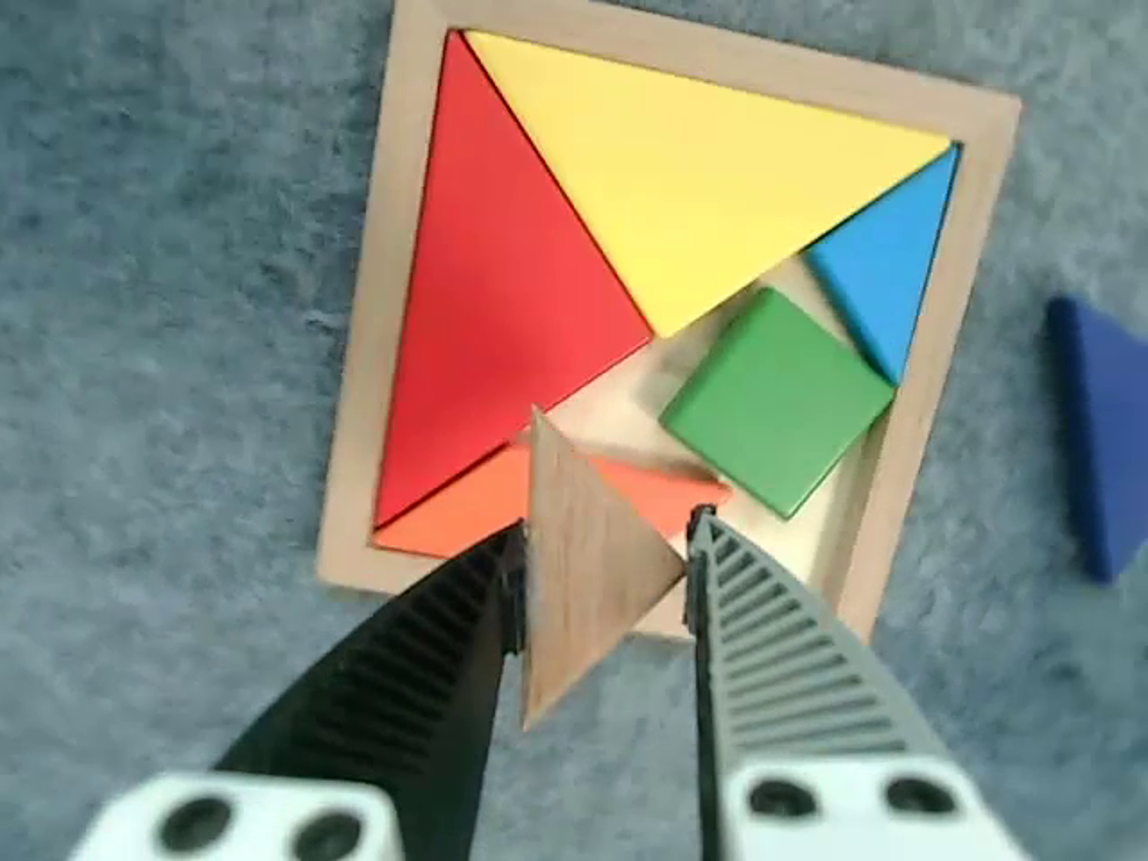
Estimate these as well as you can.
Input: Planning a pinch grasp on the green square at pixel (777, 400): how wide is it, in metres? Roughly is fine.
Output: Something like 0.04 metres.
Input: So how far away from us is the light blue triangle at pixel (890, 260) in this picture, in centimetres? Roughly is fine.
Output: The depth is 16 centimetres.
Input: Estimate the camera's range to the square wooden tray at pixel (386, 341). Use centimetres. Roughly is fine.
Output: That's 16 centimetres.
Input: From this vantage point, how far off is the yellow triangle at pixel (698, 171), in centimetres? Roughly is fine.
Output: The yellow triangle at pixel (698, 171) sits about 16 centimetres away.
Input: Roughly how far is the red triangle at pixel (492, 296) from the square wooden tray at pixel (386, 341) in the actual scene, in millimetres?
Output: I'd say 23 millimetres.
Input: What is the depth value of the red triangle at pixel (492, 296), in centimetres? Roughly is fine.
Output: Its depth is about 16 centimetres.
